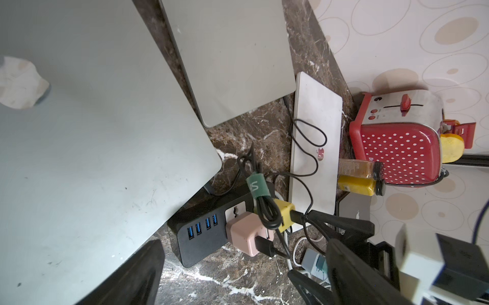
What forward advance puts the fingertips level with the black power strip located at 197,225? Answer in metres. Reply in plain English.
The axial distance from the jaws to the black power strip located at 197,225 is 0.08 m.
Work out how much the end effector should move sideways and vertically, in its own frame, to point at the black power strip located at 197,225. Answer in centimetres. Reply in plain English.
To line the gripper up with the black power strip located at 197,225 in its own frame, it should move 5 cm to the left and 7 cm down.
